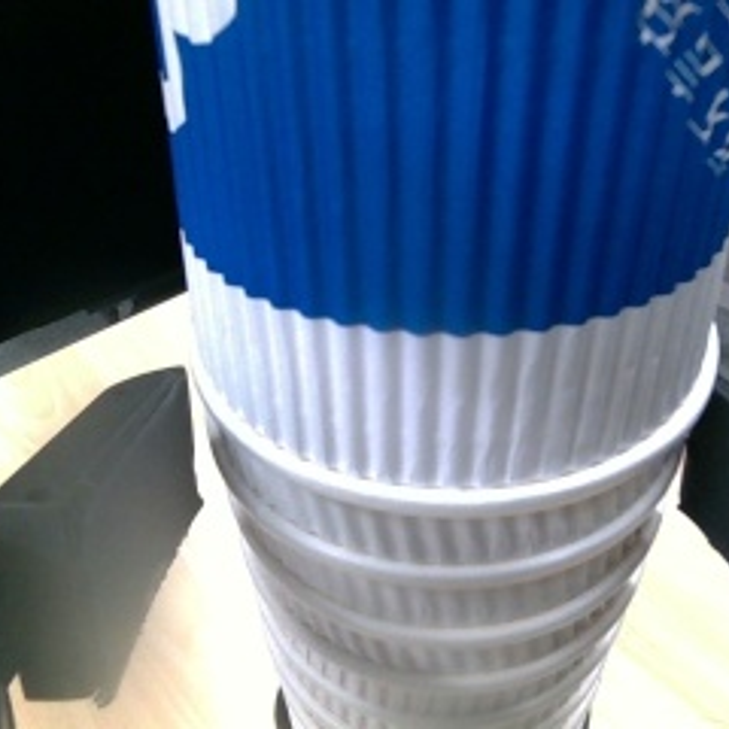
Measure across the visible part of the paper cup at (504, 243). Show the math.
Physical size ≈ 5.1 cm
Opposite edges: (186, 243), (724, 243)
Size in the image = 724 - 186 = 538 px
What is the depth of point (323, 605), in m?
0.08
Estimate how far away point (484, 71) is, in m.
0.04
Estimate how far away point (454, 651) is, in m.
0.08
